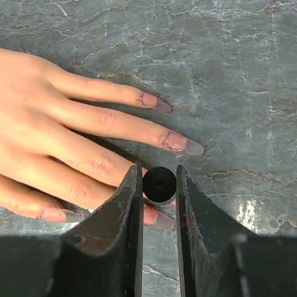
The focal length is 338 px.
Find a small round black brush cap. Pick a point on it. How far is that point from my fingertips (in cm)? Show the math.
Where the fingertips would meet: pixel (161, 175), depth: about 14.9 cm
Small round black brush cap: pixel (161, 181), depth: about 13.6 cm
Ahead = object depth - fingertip depth = 13.6 - 14.9 = -1.3 cm
Right of the fingertips: about 0.0 cm
Down from the fingertips: about 0.1 cm
Total distance = sqrt(ahead^2 + right^2 + down^2) = sqrt((-1.3)^2 + 0.0^2 + 0.1^2) = 1.3 cm
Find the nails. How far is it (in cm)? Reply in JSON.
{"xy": [181, 145], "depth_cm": 19.5}
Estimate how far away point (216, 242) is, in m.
0.072
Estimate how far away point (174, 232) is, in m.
0.197
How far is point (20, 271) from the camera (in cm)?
3.3
